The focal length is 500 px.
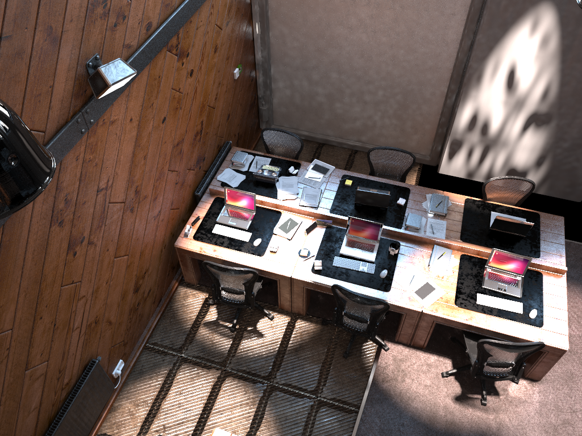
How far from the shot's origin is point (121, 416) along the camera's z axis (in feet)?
16.7

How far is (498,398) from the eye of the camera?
5.17 m

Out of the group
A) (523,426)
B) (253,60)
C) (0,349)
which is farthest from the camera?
(253,60)

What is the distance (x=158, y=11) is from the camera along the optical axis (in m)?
4.42

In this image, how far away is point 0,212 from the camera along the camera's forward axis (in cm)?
173

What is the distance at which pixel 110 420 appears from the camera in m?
5.07

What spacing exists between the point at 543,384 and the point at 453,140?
3147mm

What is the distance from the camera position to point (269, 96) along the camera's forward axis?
24.5 ft

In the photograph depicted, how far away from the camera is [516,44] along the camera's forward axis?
5.51m

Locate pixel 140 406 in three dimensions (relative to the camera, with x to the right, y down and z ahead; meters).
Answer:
(-1.54, 1.94, 5.16)

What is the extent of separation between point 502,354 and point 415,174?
3.29m

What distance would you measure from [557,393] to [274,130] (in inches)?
170

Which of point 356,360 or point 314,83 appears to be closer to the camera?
point 356,360

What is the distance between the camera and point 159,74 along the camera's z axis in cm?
468

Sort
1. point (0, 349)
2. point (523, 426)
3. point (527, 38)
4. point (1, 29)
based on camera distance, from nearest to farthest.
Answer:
point (1, 29) → point (0, 349) → point (523, 426) → point (527, 38)

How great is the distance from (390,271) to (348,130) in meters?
2.90

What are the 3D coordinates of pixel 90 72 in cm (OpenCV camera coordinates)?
(-148, -108, 372)

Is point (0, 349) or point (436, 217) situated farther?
point (436, 217)

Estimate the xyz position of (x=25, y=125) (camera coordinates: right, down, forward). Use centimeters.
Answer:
(-94, -33, 178)

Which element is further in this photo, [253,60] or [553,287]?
[253,60]

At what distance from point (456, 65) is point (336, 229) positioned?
2.56 meters

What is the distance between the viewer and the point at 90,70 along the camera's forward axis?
3.71m

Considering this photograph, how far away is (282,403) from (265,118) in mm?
4264
